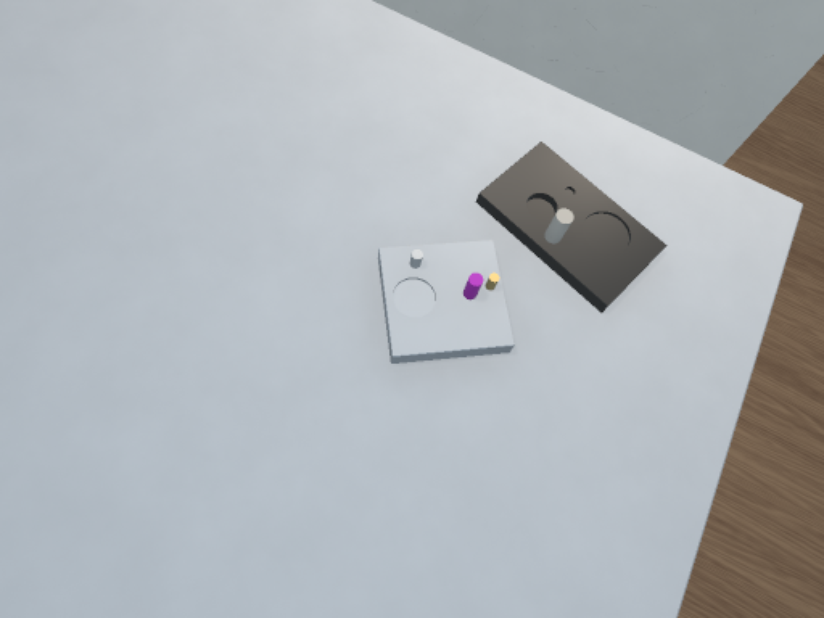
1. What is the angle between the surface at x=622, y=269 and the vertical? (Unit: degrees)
90
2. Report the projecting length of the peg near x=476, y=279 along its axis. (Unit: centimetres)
2.7
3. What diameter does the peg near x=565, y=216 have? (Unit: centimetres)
1.6
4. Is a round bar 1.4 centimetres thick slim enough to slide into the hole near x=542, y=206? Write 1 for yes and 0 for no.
1
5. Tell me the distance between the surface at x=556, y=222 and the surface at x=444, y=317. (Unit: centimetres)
12.7
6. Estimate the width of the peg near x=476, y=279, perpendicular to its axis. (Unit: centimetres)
1.2
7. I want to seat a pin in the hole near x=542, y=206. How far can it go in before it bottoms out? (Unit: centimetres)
1.0
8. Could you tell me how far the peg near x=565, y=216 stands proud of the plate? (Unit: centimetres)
3.4
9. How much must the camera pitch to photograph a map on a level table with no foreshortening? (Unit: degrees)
24
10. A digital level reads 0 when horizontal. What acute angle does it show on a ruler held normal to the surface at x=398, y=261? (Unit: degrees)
90
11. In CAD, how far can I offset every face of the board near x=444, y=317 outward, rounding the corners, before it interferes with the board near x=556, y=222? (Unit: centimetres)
2.9
